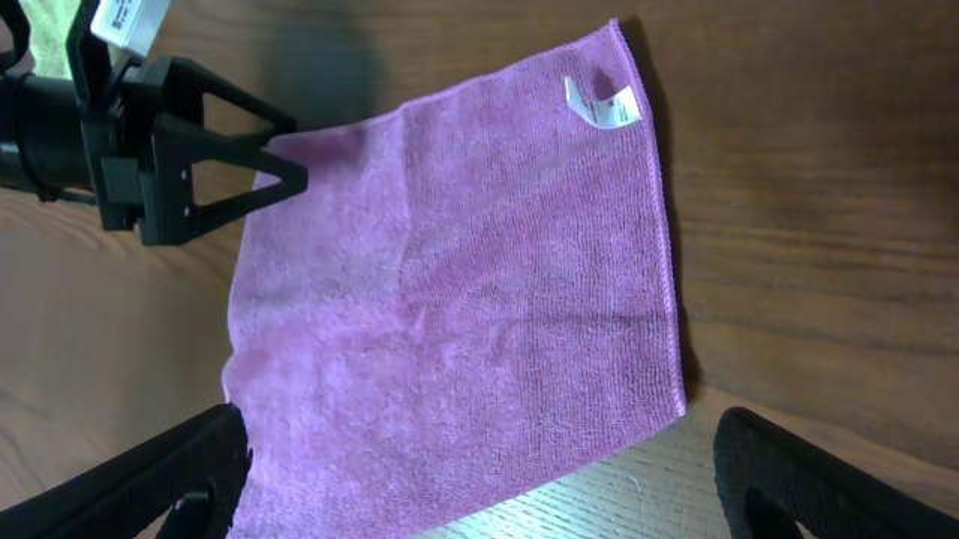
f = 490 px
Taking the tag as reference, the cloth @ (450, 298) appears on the left side in the photo.
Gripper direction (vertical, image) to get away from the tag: down.
